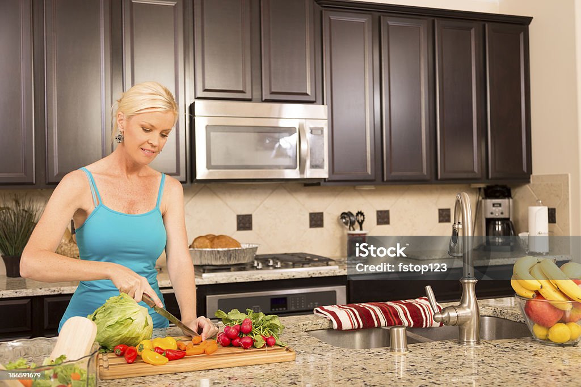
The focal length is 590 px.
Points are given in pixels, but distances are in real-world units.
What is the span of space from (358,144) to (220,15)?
111cm

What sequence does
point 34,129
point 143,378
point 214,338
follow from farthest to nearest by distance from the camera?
point 34,129, point 214,338, point 143,378

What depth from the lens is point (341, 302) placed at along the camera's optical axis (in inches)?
127

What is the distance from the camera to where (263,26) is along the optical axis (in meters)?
3.42

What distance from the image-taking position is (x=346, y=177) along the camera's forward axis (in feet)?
11.8

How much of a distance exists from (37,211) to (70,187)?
5.59ft

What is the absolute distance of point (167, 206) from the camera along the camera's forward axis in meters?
2.04

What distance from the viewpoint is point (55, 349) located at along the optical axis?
1186mm

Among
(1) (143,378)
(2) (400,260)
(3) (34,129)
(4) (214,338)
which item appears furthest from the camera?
(2) (400,260)

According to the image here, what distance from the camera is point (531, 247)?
12.6 feet

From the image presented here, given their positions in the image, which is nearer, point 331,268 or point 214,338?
point 214,338

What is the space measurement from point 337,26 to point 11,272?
2303 mm

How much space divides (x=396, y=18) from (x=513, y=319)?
232 centimetres

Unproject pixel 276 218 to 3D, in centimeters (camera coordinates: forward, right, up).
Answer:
(384, -9, -16)

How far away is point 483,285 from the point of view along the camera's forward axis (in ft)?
11.8

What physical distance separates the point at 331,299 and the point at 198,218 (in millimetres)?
1005

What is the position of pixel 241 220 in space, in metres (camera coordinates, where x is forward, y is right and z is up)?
(3.76, -0.31, -0.17)

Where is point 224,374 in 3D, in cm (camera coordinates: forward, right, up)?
(137, -15, -42)

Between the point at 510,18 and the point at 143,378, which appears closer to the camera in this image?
the point at 143,378

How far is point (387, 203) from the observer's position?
4098 mm

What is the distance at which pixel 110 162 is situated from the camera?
6.48 ft

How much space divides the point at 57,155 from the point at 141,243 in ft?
4.57
